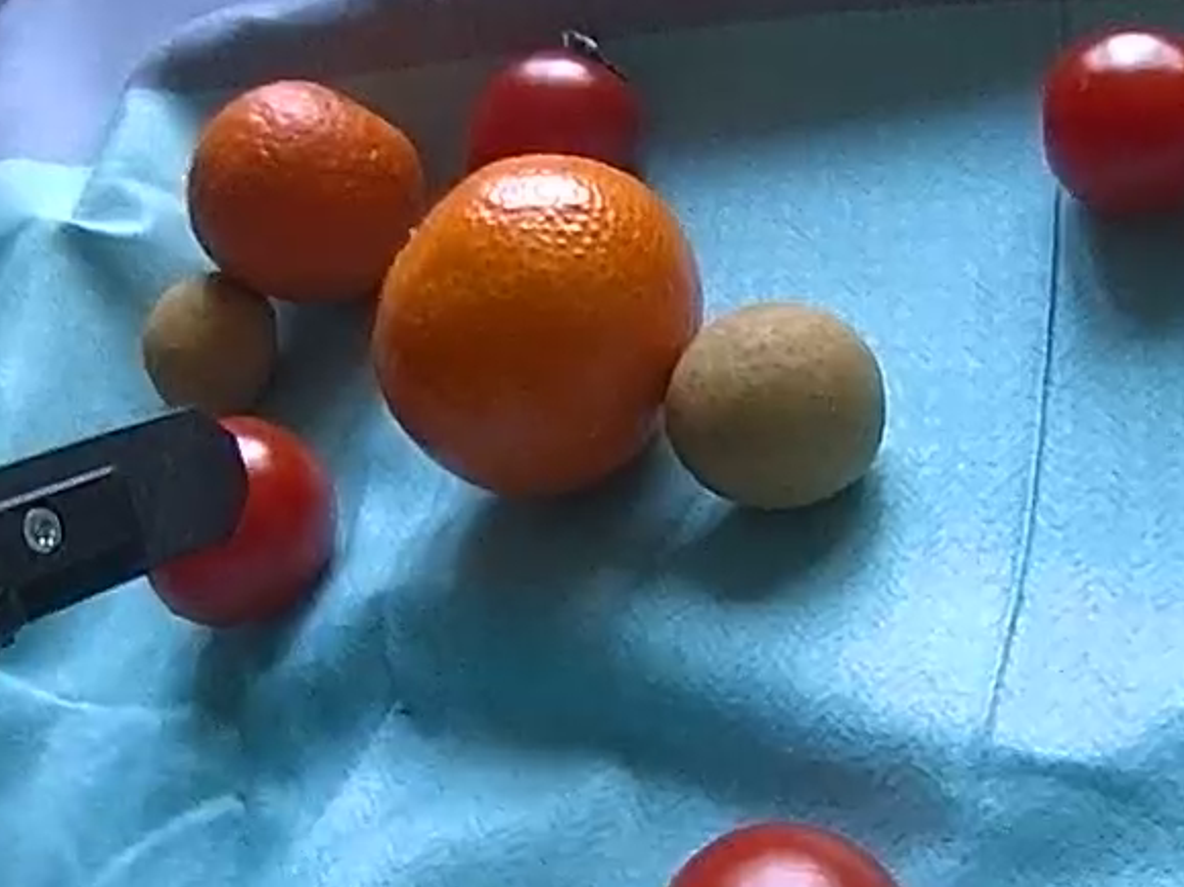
Jaw opening for the tan round fruit at (771, 405)?
A) 15mm
B) 27mm

B)

From where the camera stands, is the tan round fruit at (771, 405) or the smaller red tomato at (272, 561) closer?
A) the smaller red tomato
B) the tan round fruit

B)

